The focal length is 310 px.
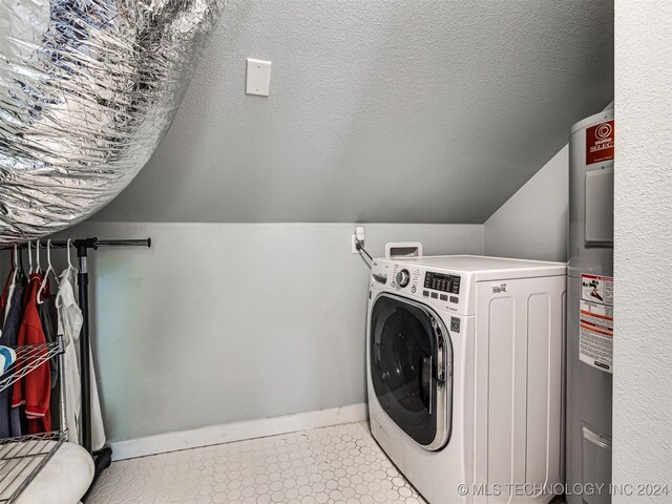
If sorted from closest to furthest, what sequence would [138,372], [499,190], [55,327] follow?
1. [55,327]
2. [138,372]
3. [499,190]

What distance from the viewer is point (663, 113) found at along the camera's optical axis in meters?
0.60

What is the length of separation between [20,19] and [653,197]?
1209 mm

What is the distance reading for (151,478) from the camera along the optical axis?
4.54 feet

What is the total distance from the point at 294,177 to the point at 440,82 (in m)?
0.70

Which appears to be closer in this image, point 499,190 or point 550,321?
point 550,321

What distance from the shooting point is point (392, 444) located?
1438mm

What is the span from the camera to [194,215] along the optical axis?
153 cm

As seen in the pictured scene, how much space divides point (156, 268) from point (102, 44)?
113 centimetres

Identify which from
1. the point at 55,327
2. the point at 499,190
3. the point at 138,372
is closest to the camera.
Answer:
the point at 55,327

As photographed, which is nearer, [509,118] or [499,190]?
[509,118]

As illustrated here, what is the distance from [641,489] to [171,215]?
178 centimetres

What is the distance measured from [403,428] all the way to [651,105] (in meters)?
1.30

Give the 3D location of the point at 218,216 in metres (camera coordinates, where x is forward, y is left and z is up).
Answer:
(1.57, 0.59, 0.18)

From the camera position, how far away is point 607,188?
938 millimetres

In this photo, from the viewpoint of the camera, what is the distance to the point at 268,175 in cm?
141

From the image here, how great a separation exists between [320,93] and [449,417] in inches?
48.1

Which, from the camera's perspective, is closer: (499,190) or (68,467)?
(68,467)

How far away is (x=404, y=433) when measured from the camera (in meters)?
1.32

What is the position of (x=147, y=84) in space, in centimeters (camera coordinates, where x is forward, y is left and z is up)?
(71, 43, 38)

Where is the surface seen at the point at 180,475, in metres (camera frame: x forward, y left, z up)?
(1.40, 0.70, -1.00)

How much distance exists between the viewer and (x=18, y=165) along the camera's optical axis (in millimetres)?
700

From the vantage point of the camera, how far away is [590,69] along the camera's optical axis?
122 centimetres
